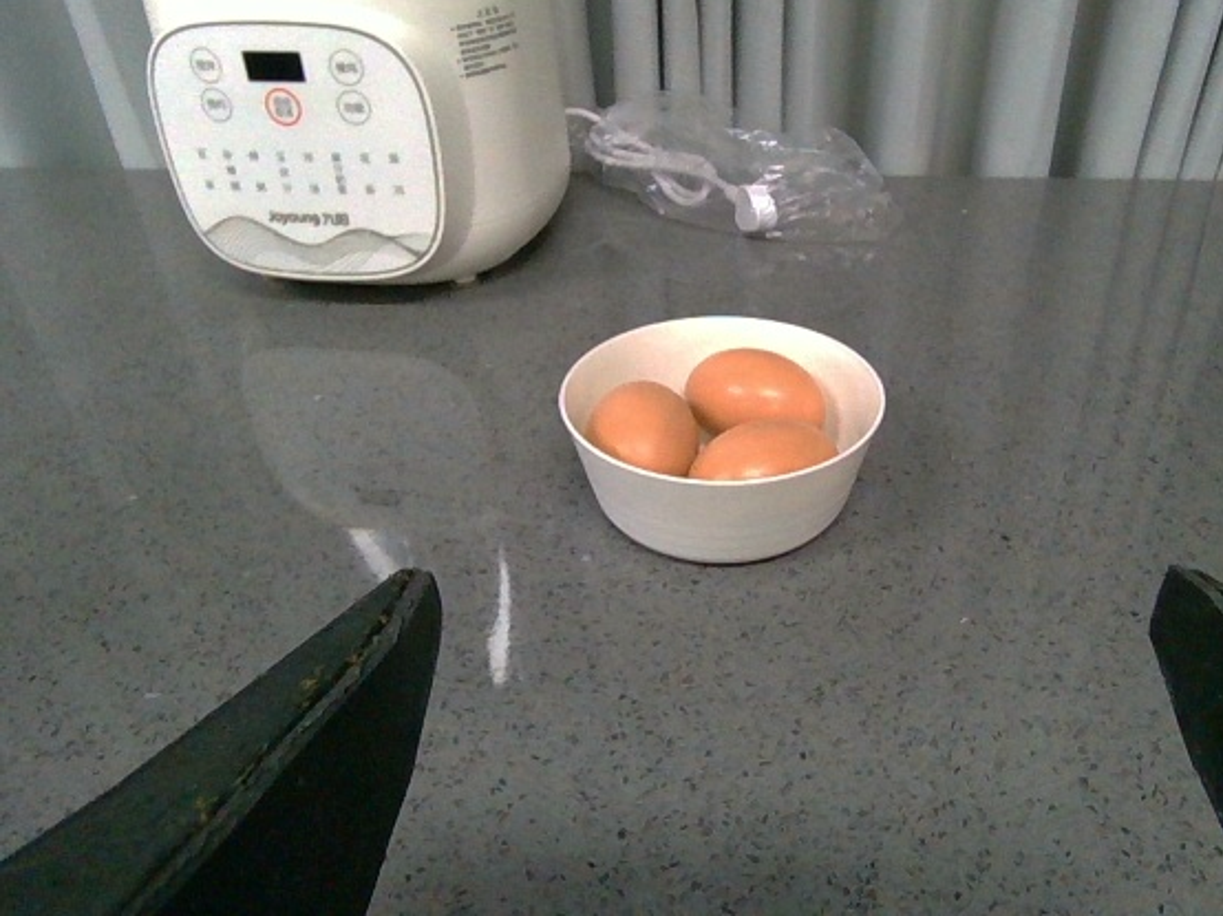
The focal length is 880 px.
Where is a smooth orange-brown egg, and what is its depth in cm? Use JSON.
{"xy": [762, 446], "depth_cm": 29.2}
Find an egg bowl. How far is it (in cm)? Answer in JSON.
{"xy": [694, 519], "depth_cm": 28.4}
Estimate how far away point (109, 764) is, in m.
0.238
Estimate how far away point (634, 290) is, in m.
0.510
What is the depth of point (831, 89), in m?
0.688
